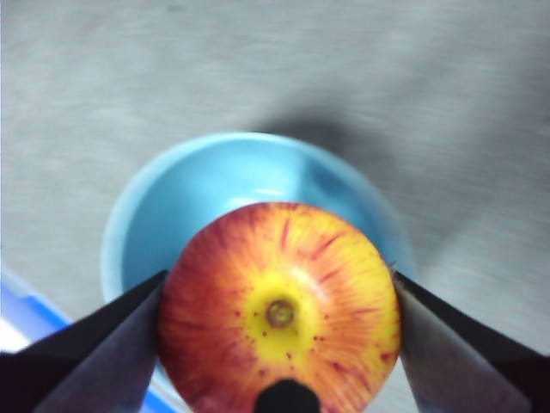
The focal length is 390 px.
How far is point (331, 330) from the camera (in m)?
0.10
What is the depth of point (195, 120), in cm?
20.6
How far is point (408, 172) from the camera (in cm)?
19.6
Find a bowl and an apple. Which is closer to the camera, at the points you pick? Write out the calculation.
Bowl: at (205, 194), depth ≈ 20.1 cm
Apple: at (280, 310), depth ≈ 9.8 cm
Compare the depths: 9.8 < 20.1
Closer: apple
